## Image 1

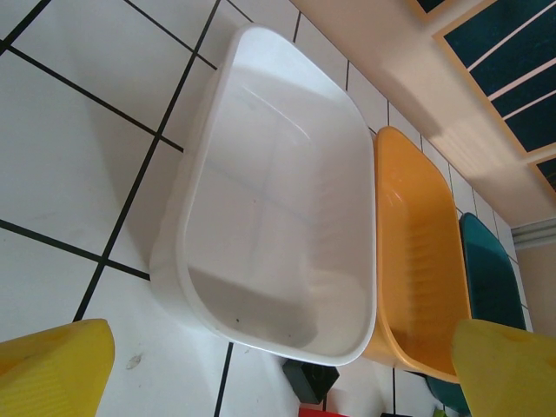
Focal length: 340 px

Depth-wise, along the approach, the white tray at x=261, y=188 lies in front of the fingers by 21.0 centimetres.
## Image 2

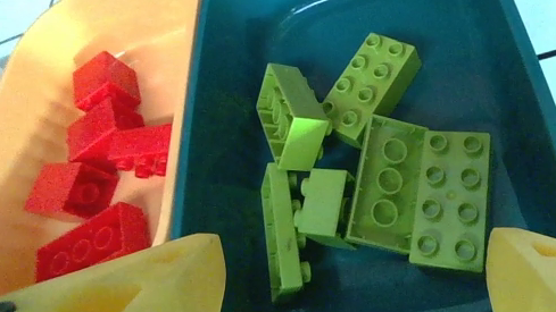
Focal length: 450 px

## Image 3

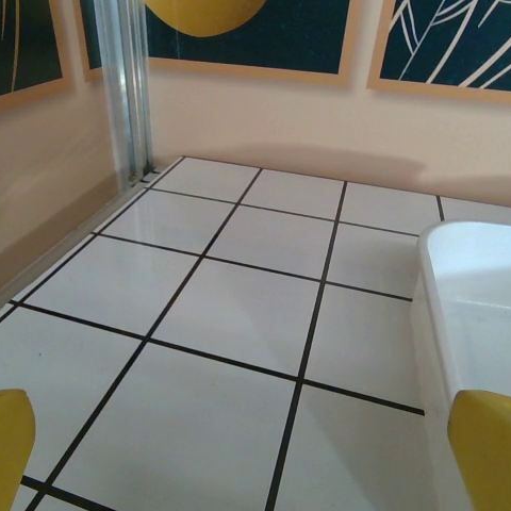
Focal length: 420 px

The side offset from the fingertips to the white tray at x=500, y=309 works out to 18.7 centimetres to the right.
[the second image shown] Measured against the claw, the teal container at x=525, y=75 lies right.
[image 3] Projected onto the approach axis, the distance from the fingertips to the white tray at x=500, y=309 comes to 18.1 centimetres.
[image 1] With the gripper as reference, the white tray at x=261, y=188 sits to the left.
